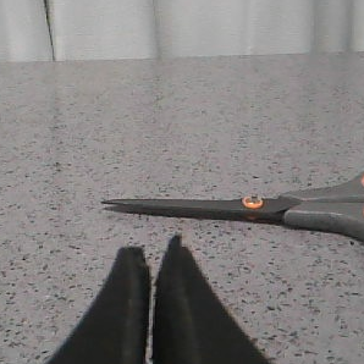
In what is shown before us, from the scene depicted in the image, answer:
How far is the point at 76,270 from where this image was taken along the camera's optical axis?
11.22 inches

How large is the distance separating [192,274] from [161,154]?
297 mm

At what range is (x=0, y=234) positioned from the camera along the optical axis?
1.024 feet

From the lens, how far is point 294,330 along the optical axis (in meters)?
0.251

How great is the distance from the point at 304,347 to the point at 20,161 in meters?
0.224

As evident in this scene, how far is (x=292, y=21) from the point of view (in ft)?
1.956

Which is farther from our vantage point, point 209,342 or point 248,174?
point 248,174

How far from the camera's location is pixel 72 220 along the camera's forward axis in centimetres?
32.4

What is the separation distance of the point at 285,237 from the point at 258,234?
1.3 centimetres

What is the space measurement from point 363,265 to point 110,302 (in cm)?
22.1

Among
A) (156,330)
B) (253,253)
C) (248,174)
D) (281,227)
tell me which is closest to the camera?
(156,330)

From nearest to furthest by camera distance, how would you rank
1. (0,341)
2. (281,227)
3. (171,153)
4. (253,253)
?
(0,341) < (253,253) < (281,227) < (171,153)

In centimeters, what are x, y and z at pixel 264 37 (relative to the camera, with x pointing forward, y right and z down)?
(60.1, 8.3, -14.6)

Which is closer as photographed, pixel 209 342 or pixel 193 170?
pixel 209 342

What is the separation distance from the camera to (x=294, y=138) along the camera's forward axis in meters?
0.421

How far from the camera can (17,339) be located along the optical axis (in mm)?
246

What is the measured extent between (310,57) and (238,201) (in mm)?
311

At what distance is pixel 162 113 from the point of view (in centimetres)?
46.4

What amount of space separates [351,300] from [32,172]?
20.4cm

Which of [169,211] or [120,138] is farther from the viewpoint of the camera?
[120,138]

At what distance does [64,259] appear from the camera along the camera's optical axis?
11.53 inches

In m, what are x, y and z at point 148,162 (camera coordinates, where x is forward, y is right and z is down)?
(0.386, -0.022, -0.012)

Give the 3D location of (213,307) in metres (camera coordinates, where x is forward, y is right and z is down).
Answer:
(0.092, 0.005, 0.018)
